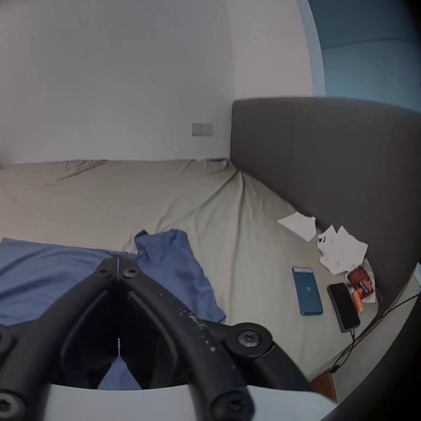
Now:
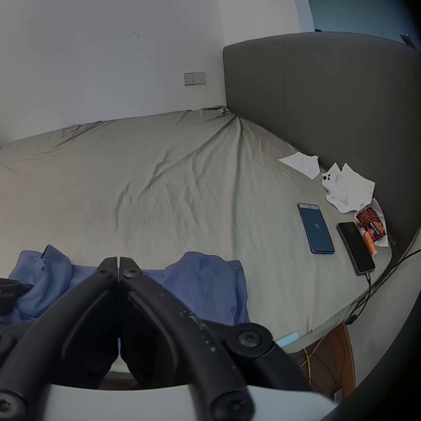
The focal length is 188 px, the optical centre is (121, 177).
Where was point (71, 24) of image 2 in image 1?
[91, 58]
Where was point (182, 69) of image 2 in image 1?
[191, 118]
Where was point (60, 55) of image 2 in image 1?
[75, 88]
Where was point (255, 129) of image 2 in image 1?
[256, 186]
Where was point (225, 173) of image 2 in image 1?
[226, 234]
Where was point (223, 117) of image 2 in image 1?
[226, 171]
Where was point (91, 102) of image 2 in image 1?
[98, 139]
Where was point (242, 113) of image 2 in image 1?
[244, 168]
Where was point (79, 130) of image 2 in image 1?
[83, 166]
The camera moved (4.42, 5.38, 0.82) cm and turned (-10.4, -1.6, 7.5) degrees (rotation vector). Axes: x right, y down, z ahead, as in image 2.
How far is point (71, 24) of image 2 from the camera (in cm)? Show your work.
Match in image 1: (91, 58)
Lens distortion: too large to triangulate
Depth ≈ 110.1 cm
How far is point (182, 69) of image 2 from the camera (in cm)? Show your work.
Match in image 1: (191, 118)
Lens distortion: too large to triangulate
Depth ≈ 122.9 cm
